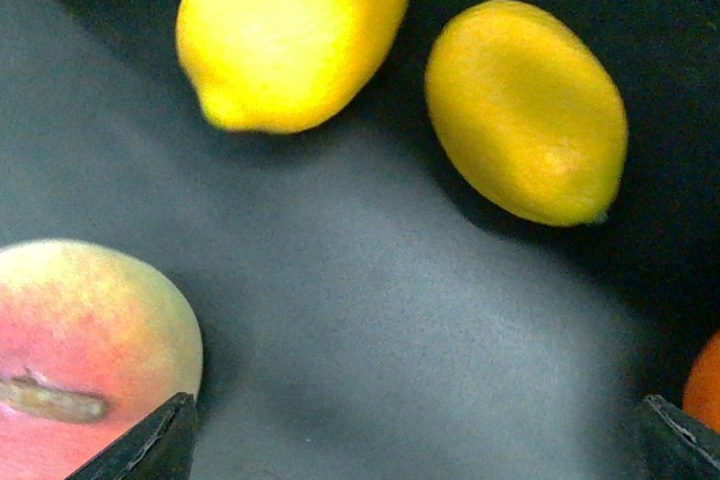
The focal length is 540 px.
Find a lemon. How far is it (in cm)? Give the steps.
Position in the image: (527, 112)
Edge pixels: (443, 30), (614, 200)
Apparent size = sqrt((614 - 443)^2 + (200 - 30)^2) = 241 px
True size: about 7.7 cm
Depth = focal length * true size / apparent size = 540 * 7.7 / 241 = 17.3 cm
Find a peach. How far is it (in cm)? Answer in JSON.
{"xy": [66, 338], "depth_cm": 13.7}
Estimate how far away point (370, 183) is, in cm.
19.7
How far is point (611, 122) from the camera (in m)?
0.167
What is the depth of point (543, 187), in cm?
16.5
